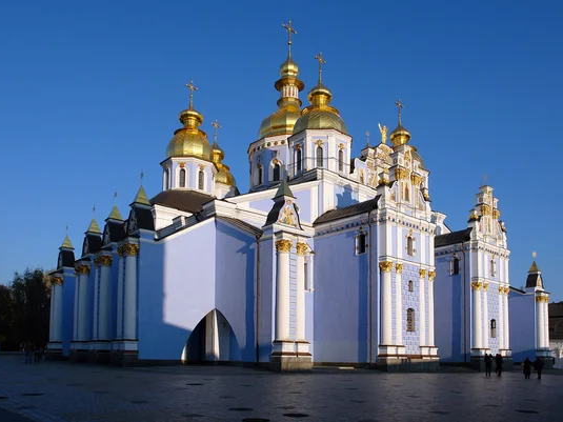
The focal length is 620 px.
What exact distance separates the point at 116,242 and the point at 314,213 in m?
10.7

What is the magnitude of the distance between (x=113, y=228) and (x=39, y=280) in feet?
116

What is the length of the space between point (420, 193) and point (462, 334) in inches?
358

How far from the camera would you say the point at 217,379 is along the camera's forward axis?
18.9m

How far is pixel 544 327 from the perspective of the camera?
1598 inches

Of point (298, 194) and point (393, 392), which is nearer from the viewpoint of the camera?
point (393, 392)

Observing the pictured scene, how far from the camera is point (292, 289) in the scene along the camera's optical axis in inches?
1028

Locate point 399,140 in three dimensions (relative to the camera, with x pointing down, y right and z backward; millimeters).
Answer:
(-4861, 8126, -42618)

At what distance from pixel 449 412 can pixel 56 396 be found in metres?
8.10

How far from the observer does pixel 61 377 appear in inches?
777

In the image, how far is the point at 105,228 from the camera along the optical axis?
111 ft

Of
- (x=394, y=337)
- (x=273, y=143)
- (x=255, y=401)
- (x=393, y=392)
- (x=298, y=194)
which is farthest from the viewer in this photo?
(x=273, y=143)

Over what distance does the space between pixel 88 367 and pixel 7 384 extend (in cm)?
1105

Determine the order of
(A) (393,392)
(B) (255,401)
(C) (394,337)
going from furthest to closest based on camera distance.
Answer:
(C) (394,337)
(A) (393,392)
(B) (255,401)

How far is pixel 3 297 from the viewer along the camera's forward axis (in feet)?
205

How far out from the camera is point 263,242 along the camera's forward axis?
26.9 m

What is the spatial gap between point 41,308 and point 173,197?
103 feet

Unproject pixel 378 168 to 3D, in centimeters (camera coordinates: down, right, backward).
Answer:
(-284, 652, -4167)

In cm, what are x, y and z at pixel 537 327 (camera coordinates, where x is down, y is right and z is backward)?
(768, 1681, -4054)

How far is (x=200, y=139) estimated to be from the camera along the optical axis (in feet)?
134

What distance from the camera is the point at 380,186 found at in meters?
30.3

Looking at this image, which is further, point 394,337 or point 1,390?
point 394,337

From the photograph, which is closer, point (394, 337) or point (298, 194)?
point (394, 337)
